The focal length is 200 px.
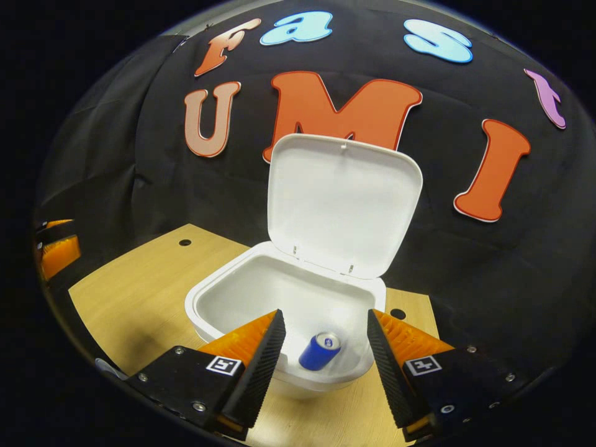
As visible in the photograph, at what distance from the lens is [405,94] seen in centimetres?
26.0

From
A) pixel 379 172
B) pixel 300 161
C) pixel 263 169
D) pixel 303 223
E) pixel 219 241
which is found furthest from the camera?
pixel 219 241

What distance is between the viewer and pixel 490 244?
31.0 cm

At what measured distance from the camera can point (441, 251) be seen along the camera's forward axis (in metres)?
0.39

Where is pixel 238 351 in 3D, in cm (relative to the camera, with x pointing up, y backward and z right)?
(-7.9, -8.4, -3.6)

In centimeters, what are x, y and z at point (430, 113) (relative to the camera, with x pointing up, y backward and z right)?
(24.8, -26.1, 24.4)

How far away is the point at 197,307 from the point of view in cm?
16.3

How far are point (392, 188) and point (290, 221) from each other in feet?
0.47

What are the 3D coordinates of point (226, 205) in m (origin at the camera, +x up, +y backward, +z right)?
(0.068, -0.639, -0.242)

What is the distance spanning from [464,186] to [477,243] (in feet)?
0.57

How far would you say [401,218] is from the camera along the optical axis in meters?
0.20

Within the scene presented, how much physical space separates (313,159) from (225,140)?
0.41 metres

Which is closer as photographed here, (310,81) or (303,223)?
(303,223)

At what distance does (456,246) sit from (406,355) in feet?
1.46

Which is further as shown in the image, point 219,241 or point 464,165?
point 219,241

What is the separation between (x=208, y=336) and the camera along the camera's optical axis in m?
0.14

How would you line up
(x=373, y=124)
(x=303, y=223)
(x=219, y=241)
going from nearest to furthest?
(x=303, y=223) < (x=373, y=124) < (x=219, y=241)

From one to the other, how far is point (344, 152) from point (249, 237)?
0.54 m

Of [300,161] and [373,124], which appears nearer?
[300,161]

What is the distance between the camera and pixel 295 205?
0.851 ft

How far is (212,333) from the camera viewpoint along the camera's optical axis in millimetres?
136

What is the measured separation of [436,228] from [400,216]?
0.27m

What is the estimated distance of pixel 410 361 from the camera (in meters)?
0.06
